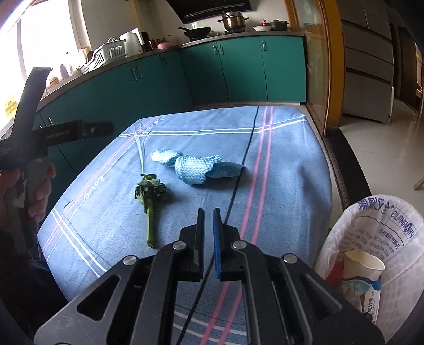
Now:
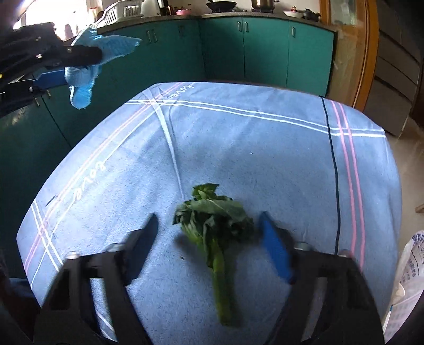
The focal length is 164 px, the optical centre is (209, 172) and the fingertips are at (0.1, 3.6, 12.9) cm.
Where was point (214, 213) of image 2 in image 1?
[147, 185]
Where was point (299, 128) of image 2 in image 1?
[226, 135]
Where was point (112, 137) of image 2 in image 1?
[108, 161]
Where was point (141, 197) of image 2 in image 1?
[123, 190]
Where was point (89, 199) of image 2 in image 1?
[94, 197]
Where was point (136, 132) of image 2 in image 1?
[123, 156]
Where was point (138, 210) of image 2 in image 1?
[121, 197]
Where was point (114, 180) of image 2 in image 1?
[109, 184]
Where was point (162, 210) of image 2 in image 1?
[132, 194]
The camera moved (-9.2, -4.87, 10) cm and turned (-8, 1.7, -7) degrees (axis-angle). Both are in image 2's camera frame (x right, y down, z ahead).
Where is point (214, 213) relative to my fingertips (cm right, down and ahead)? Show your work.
In image 1: (147, 185)
Lens distortion: too large to triangulate
Depth by eye: about 10.6 cm
Right of the camera = (x - centre x) * depth / focal length = (214 - 209) * 10.6 / 164 = 0.3 cm
Down from the camera = (y - centre y) * depth / focal length = (213 - 172) * 10.6 / 164 = 2.6 cm
Offset = (right, down, depth) - fingertips = (0.3, 2.6, 10.6) - (0.1, 3.6, 12.9) = (0.2, -1.0, -2.3) cm
Would closing now pinch that exact spot? maybe
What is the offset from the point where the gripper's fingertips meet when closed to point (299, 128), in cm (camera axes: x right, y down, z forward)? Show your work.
In image 1: (226, 135)
Lens distortion: too large to triangulate
Depth by eye: about 19.9 cm
Right of the camera: about 12.5 cm
Down from the camera: about -6.1 cm
Offset = (right, down, depth) - fingertips = (12.5, -6.1, 19.9) - (0.1, 3.6, 12.9) = (12.4, -9.7, 7.0) cm
Would closing now pinch that exact spot? no
